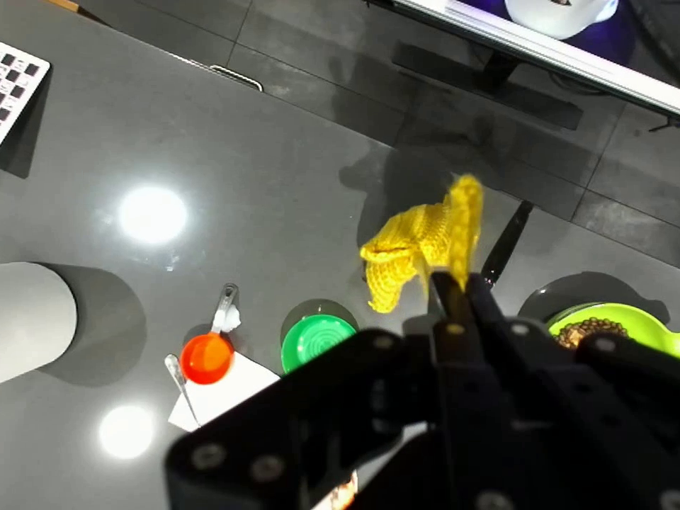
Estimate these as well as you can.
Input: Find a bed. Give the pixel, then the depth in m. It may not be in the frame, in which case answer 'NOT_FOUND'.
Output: NOT_FOUND
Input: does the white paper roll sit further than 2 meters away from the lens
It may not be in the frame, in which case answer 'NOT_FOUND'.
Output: no
